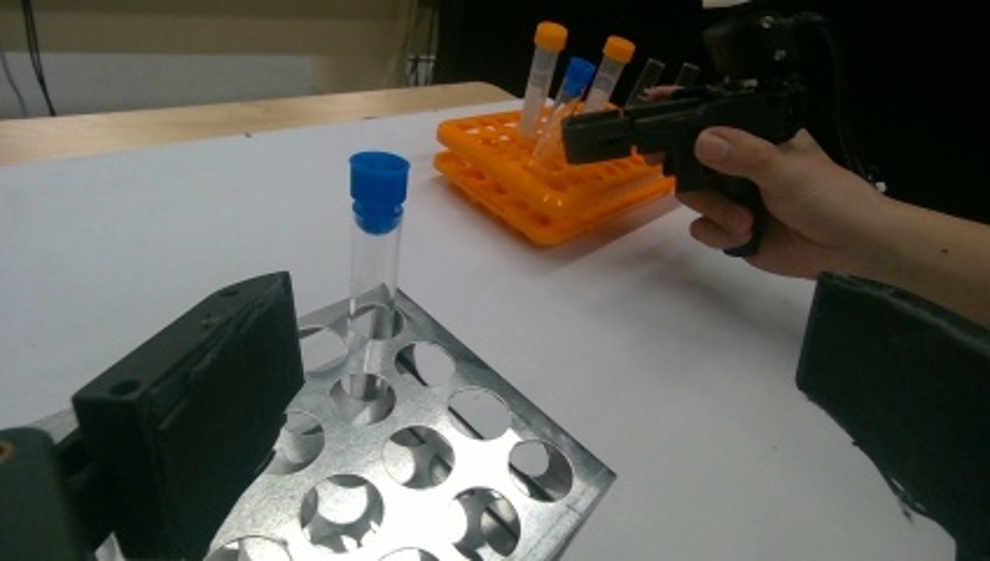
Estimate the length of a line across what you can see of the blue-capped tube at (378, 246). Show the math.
True span ≈ 5.8 cm
Endpoints: (377, 337), (380, 153)
Span in the image = sqrt((380 - 377)^2 + (337 - 153)^2) = 184 px
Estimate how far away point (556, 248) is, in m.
0.38
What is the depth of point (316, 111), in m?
0.50
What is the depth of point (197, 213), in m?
0.30
